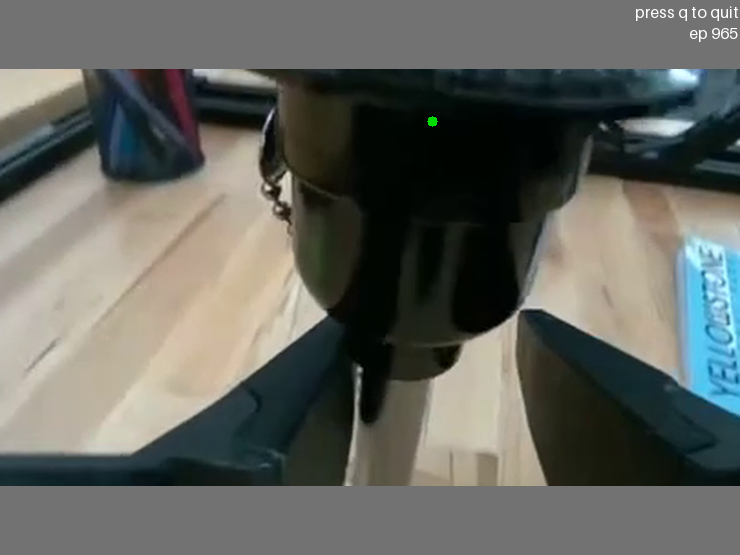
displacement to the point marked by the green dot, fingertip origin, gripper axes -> The fingertips need to go 0.2 inches to the left, 1.8 inches up and 1.1 inches back.
